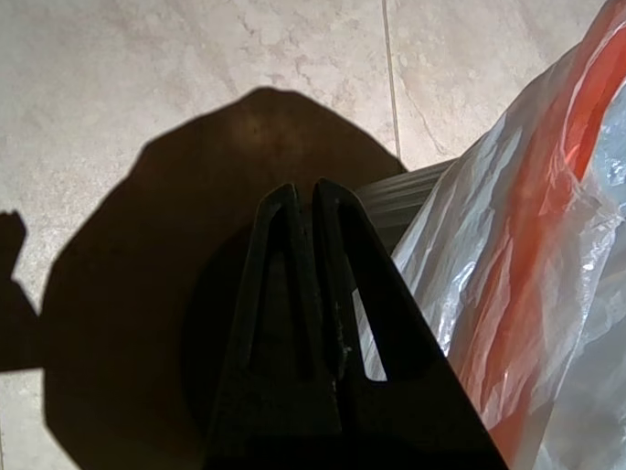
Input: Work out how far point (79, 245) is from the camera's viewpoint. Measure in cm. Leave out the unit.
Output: 35.0
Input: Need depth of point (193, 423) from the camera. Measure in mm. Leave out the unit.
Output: 382
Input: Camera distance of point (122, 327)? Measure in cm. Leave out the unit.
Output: 36.1
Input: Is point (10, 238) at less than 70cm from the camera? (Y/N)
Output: Y
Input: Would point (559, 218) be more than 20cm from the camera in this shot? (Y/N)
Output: N
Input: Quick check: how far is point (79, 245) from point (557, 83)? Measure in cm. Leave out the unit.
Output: 28.8
